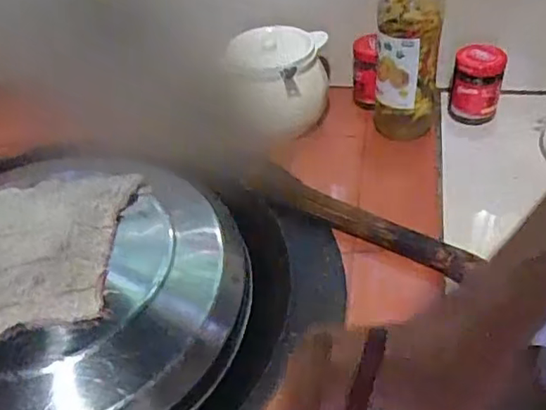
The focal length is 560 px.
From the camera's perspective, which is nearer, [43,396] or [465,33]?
[43,396]

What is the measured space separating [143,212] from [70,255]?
12.4cm

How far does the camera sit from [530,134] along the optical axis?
2.659 feet

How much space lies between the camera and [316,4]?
2.863 ft

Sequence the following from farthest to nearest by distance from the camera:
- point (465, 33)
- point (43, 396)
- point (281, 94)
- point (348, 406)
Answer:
point (465, 33), point (281, 94), point (43, 396), point (348, 406)

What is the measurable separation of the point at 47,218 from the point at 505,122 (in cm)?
62.8

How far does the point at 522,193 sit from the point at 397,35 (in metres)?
0.352

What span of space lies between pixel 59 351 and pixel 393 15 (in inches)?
20.72

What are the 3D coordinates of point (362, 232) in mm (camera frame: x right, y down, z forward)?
(104, 32, 650)

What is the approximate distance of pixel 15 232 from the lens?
22.35 inches

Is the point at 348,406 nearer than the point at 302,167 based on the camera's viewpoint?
Yes

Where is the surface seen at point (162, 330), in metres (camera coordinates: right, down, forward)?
(-0.110, 0.124, 0.560)

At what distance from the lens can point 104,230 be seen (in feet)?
2.013

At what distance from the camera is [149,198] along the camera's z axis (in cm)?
68.6

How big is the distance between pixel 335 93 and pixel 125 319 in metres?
0.502

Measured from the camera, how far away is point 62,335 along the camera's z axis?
534mm

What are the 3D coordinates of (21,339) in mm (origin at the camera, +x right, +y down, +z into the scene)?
(-236, 126, 527)

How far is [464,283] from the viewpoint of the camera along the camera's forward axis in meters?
0.611

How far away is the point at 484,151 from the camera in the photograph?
2.716ft

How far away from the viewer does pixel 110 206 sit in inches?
24.73

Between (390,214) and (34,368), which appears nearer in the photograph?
(34,368)

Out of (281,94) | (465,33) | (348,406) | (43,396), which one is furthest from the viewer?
(465,33)

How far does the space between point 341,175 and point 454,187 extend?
17.7cm
